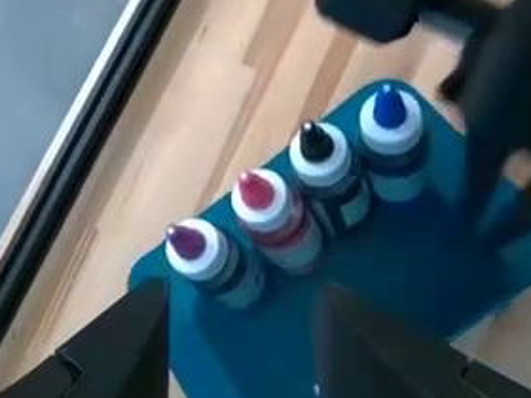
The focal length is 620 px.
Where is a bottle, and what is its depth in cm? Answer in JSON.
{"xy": [211, 258], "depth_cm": 29.7}
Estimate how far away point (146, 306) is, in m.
0.09
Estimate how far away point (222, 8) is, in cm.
47.2
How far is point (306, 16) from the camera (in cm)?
44.4
